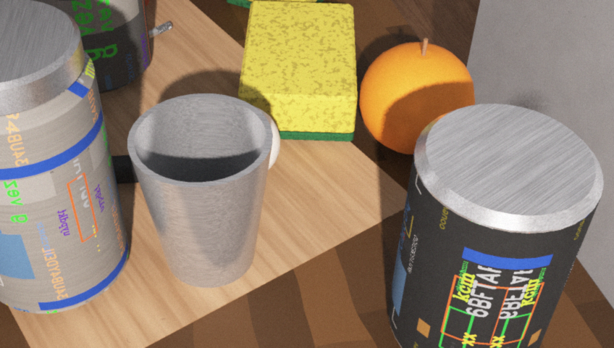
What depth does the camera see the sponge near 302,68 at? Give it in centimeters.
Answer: 46.9 cm
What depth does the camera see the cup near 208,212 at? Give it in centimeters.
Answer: 33.8 cm
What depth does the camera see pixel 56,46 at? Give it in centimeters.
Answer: 29.9 cm
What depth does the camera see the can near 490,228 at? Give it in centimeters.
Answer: 27.9 cm
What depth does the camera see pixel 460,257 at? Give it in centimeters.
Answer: 29.5 cm
